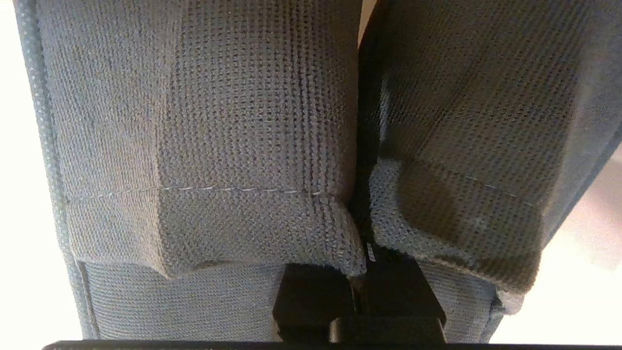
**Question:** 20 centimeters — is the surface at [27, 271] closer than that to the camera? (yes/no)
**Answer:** no

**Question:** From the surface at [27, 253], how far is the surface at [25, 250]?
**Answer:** 0.4 centimeters

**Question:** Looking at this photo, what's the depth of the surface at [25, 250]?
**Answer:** 30.6 centimeters

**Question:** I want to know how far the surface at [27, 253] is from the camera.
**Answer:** 30.6 centimeters

